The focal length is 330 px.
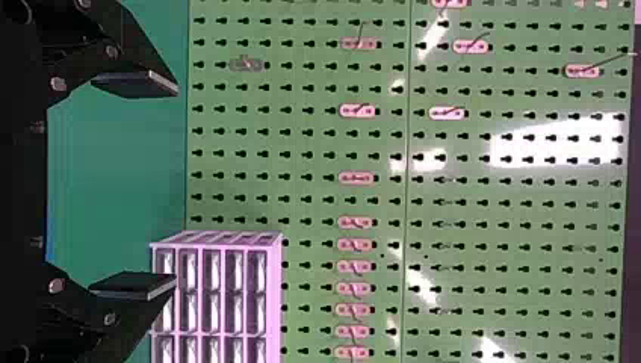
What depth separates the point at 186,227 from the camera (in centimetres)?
73.2

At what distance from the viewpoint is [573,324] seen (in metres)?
0.736

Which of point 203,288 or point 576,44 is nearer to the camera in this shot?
point 203,288

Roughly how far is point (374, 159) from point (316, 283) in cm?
30.7

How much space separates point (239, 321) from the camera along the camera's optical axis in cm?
58.2

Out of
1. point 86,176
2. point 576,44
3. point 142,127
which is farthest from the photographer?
point 576,44

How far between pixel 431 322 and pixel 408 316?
0.054 metres

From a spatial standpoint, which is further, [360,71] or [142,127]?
[360,71]

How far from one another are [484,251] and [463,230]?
6.9 centimetres

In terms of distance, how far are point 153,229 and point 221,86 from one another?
1.143ft

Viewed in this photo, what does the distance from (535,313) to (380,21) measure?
753 millimetres

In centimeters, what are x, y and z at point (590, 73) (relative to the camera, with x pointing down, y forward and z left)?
(-24.7, 72.3, -60.7)

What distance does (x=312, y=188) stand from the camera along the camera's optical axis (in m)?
0.731

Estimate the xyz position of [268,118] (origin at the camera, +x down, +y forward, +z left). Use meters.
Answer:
(-0.144, 0.726, 0.113)

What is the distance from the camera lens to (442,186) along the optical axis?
0.729m

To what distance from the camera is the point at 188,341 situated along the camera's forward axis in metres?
0.586

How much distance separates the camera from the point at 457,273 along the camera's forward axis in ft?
2.408

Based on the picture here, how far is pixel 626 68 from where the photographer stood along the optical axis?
721 mm

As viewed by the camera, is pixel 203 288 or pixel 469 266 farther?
pixel 469 266

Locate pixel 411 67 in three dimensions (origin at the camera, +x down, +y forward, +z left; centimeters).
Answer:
(-25.9, 72.4, -20.7)

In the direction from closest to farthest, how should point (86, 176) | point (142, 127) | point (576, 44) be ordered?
point (86, 176)
point (142, 127)
point (576, 44)

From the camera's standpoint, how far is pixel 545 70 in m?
0.723

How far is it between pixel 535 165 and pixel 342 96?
46.2 cm
